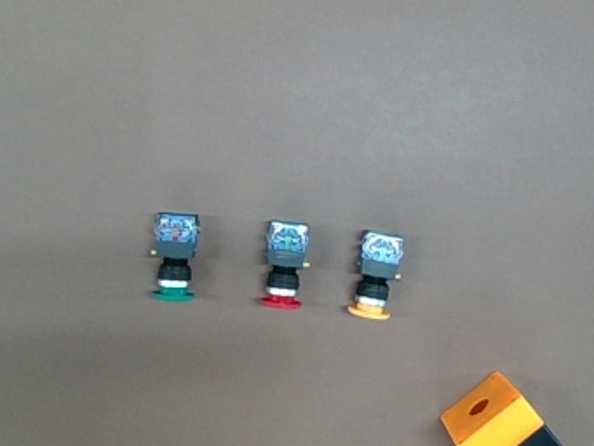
<question>How far apart are the spot at (x=60, y=108) and the spot at (x=528, y=9) in real space, point to point? Answer in a sentence.</question>
<answer>The 3D distance between the spot at (x=60, y=108) and the spot at (x=528, y=9) comes to 431 millimetres.</answer>
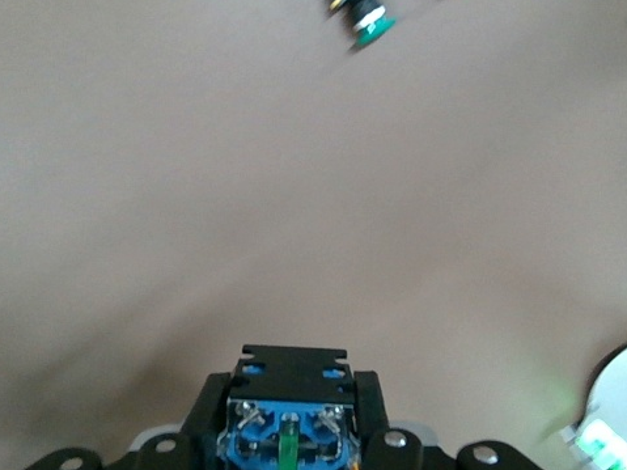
<question>How far apart are the spot at (x=38, y=448) and the spot at (x=166, y=313) in real space, point to point? Answer in a sentence.</question>
<answer>The 3D distance between the spot at (x=38, y=448) and the spot at (x=166, y=313) comes to 190 millimetres.</answer>
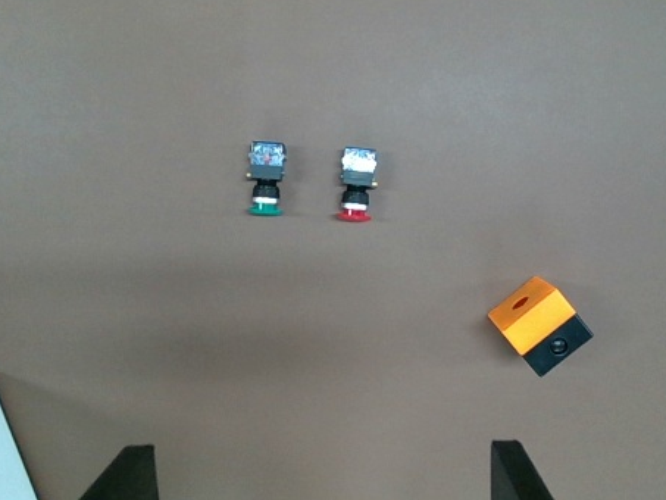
<question>How far apart are the spot at (x=485, y=287) and the spot at (x=582, y=180) in real space, point to point? Answer in a sentence.</question>
<answer>The 3D distance between the spot at (x=485, y=287) and the spot at (x=582, y=180) comes to 161 millimetres.</answer>
